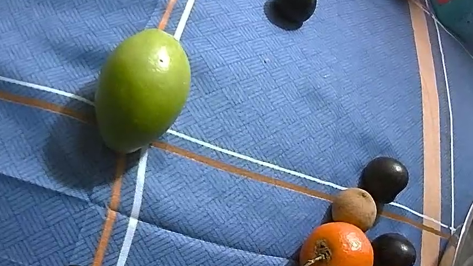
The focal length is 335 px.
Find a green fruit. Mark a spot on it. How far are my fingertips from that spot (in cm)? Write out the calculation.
Where the fingertips would meet: at (199, 264), depth ≈ 13.1 cm
Green fruit: at (143, 89), depth ≈ 12.0 cm
Forward = object depth - fingertip depth = 12.0 - 13.1 = -1.1 cm
Right of the fingertips ≈ -2.1 cm
Down from the fingertips ≈ -6.7 cm
Distance = sqrt(forward^2 + right^2 + down^2) = sqrt((-1.1)^2 + (-2.1)^2 + (-6.7)^2) = 7.1 cm
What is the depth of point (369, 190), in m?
0.175
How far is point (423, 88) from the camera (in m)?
0.223
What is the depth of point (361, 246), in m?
0.137
